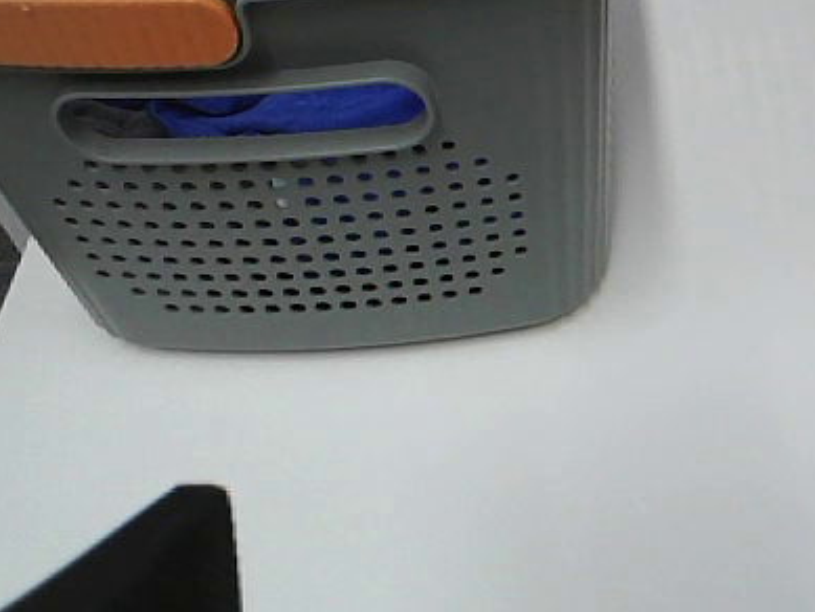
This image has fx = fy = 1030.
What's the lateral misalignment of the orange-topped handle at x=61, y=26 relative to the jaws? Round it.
5 in to the left

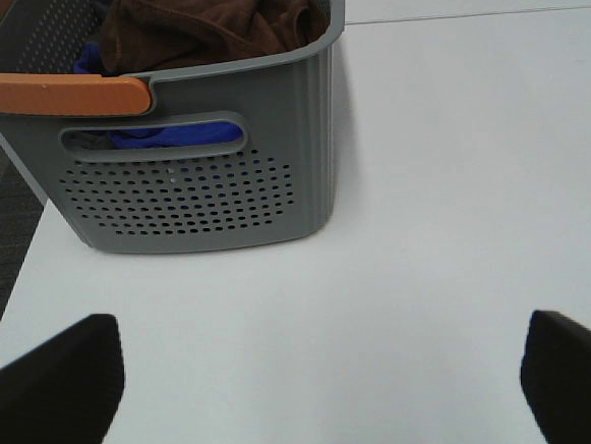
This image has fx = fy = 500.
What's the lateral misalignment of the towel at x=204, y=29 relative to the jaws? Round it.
4 in to the left

